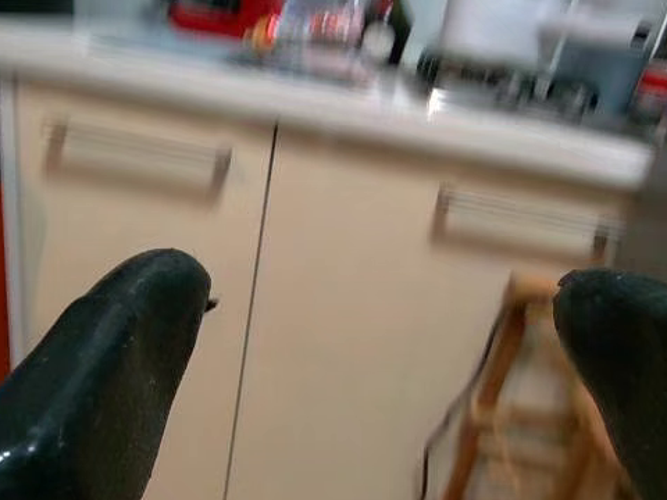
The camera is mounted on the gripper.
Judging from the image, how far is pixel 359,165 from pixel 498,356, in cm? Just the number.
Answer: 28
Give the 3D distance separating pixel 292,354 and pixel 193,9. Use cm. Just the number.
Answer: 59
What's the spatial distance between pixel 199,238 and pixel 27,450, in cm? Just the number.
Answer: 59
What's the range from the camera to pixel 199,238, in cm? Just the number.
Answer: 63
